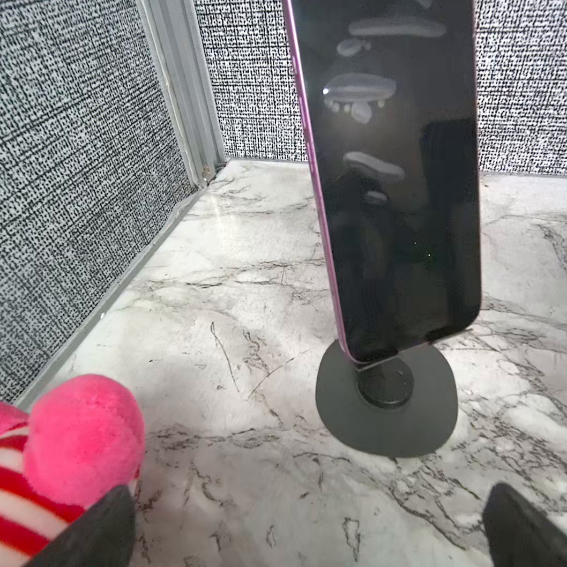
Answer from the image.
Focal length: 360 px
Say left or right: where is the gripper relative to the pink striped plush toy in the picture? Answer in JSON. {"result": "right"}
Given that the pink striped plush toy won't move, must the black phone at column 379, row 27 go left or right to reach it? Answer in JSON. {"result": "left"}
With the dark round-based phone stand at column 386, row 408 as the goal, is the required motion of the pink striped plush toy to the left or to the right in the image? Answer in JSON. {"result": "right"}
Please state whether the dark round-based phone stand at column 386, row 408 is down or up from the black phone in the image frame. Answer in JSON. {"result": "down"}
